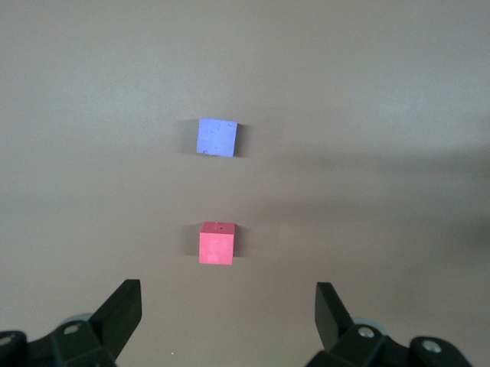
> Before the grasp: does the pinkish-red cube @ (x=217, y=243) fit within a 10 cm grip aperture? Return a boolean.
True
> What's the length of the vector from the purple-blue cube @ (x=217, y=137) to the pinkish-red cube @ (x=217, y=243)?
18.7 cm
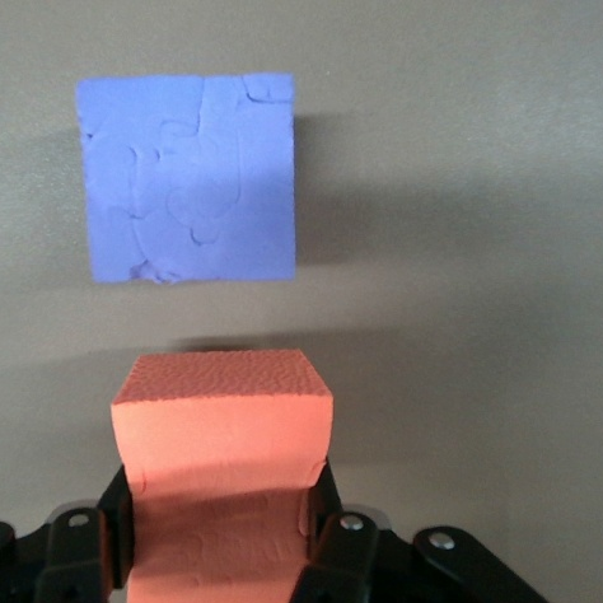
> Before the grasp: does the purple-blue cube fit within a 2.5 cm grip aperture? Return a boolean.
False
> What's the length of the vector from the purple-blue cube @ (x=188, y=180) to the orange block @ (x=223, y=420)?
6.9 cm
